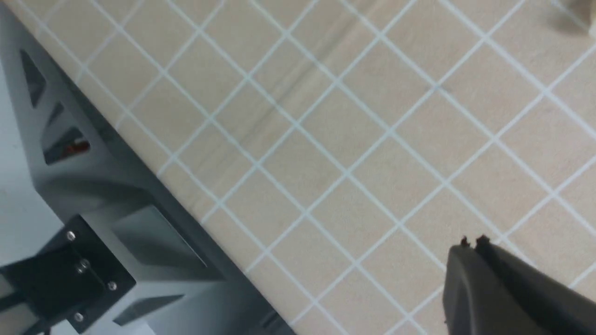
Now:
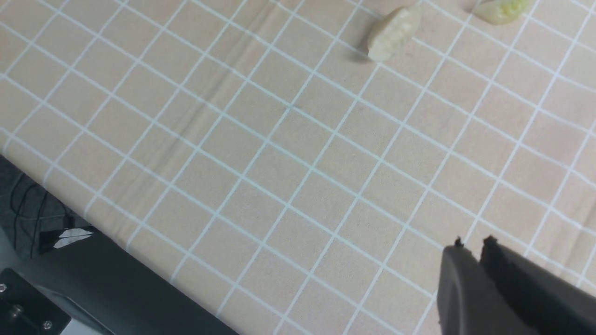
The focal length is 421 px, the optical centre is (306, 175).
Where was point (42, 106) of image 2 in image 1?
[118, 33]
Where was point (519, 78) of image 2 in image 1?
out of view
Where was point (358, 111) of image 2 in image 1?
[541, 113]
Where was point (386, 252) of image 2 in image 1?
hidden
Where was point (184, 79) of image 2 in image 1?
[293, 18]
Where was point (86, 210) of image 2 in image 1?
[160, 172]
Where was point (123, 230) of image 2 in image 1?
[198, 205]
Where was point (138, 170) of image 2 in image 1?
[222, 138]
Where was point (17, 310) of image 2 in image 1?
[83, 266]
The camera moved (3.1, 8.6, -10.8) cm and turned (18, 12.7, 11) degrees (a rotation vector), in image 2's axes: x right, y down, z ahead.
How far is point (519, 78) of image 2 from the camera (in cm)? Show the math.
Same point in image 1: out of view, so can't triangulate
Depth by eye ≈ 39.6 cm
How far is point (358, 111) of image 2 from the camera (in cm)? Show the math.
Same point in image 1: (541, 113)
Lens distortion: small
With the camera's turn undone = (541, 113) rotated by (-18, -12.7, -11) degrees = (427, 214)
Parallax in y = 214 − 111 = 103 px
Pixels from centre = 214 − 175 = 39 px
Depth = (focal length × move down − pixels from centre × move ahead) / parallax = (421 × 8.6 − 39 × (-10.8)) / 103 = (3620.6 − (-421.2)) / 103 = 4041.8 / 103 = 39.2 cm
